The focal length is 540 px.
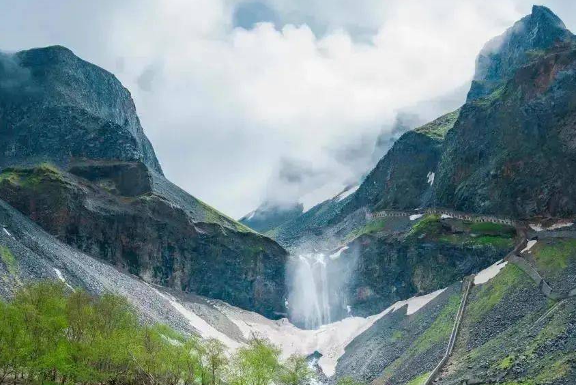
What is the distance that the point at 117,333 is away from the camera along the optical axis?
46.4m

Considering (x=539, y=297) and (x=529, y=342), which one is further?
(x=539, y=297)

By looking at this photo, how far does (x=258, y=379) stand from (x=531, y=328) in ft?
122

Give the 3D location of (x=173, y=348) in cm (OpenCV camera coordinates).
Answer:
(-1142, 1551, 5361)

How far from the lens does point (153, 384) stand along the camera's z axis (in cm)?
4337

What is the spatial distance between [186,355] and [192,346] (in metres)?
1.88

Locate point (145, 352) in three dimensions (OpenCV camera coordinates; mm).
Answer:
(-12305, 13859, 46708)

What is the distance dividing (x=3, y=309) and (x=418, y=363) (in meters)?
56.6

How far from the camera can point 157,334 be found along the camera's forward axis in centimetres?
5562

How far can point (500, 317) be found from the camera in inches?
2957

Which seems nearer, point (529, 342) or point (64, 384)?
point (64, 384)

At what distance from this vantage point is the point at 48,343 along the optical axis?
138 feet

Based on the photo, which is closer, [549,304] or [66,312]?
[66,312]

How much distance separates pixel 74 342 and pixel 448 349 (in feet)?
165

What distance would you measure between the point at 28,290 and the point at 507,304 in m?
62.9

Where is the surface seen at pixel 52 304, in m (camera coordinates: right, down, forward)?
(-20.39, 9.67, 47.00)

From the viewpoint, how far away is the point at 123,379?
49.2 m

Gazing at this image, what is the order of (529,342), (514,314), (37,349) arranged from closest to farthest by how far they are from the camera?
1. (37,349)
2. (529,342)
3. (514,314)

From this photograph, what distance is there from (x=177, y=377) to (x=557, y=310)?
45129 millimetres

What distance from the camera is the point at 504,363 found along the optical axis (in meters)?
58.1

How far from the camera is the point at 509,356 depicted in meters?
59.4

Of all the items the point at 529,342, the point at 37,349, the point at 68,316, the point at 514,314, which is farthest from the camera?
the point at 514,314

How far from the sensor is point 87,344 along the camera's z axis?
150ft
